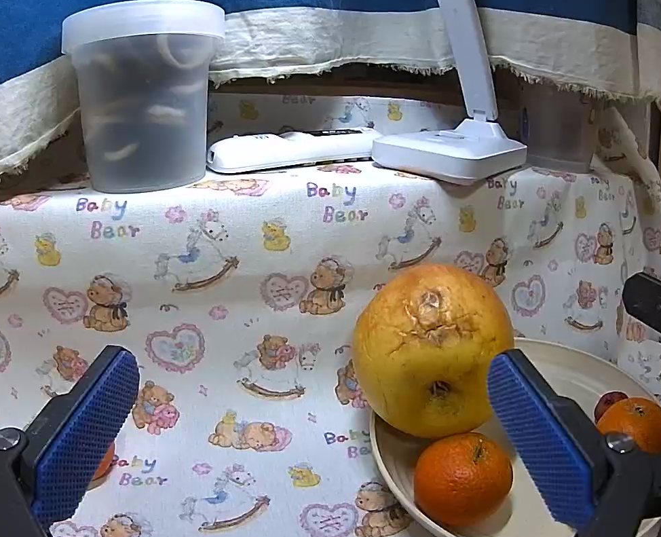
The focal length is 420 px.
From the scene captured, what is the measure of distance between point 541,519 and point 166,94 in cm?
30.6

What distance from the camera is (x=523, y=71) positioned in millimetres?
270

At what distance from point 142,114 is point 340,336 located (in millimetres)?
181

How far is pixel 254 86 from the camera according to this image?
12.62 inches

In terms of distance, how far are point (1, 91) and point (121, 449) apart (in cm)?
21.7

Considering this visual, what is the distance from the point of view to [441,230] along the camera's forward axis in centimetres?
27.0

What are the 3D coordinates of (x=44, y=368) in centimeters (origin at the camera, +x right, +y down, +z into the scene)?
(-17.9, 6.8, 21.4)

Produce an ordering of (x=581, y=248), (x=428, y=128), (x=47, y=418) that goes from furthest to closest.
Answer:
(x=428, y=128) > (x=581, y=248) > (x=47, y=418)

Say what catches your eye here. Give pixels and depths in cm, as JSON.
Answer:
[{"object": "white desk lamp", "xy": [448, 146], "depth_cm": 26.0}, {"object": "large yellow grapefruit", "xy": [431, 350], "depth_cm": 17.9}, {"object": "lidded plastic tub", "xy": [143, 96], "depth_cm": 19.7}, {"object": "white remote", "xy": [292, 150], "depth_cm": 27.5}]

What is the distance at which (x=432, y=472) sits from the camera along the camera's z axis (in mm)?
174

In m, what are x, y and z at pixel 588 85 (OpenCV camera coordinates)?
(0.195, -0.130, 0.245)

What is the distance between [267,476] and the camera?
212mm

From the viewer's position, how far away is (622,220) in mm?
336

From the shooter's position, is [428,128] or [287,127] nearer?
[287,127]

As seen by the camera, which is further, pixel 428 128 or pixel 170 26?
pixel 428 128

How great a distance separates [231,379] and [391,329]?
116 mm

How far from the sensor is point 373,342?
196mm

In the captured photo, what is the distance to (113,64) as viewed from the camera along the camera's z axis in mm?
181
